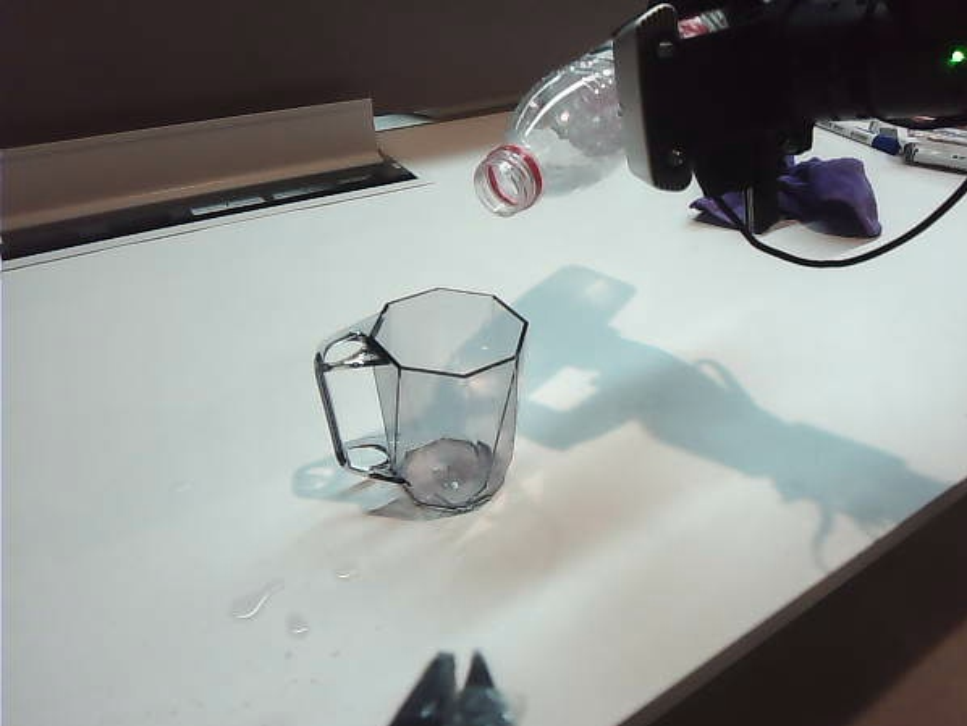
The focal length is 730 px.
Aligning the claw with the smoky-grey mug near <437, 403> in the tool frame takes 3.9cm to the left and 9.8cm down.
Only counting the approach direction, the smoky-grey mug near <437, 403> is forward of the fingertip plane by 24.2cm.
